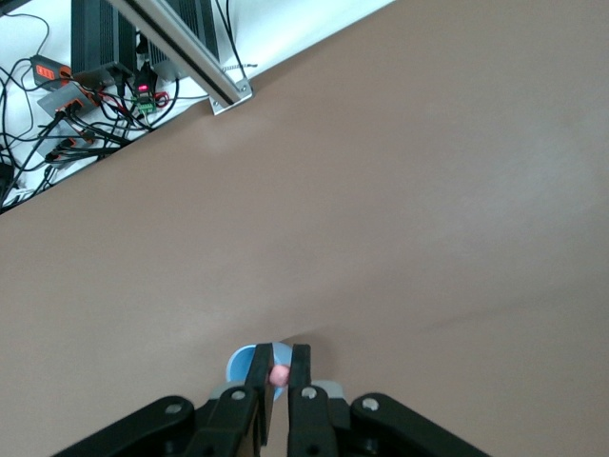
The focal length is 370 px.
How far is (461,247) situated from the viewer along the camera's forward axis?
0.52 m

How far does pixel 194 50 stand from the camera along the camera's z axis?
1.685 feet

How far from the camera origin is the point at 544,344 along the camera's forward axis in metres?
0.48

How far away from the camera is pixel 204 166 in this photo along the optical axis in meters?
0.66

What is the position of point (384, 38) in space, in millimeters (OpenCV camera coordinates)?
(127, -313, 598)

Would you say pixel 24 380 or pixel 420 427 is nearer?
pixel 420 427

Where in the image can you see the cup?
[242,363]

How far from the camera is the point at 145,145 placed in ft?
2.31

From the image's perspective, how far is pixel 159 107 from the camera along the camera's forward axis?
712mm

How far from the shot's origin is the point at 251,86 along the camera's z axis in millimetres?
655

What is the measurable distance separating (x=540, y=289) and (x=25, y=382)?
905 mm

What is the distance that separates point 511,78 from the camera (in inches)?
21.06

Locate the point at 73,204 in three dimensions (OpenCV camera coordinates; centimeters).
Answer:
(-46.7, -5.2, 73.1)

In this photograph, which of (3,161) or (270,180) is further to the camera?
(3,161)

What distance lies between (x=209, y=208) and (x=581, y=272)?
1.845ft

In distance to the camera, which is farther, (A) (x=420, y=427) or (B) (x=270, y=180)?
(B) (x=270, y=180)

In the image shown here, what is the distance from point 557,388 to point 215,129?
0.65 metres

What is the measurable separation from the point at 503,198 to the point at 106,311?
27.33 inches
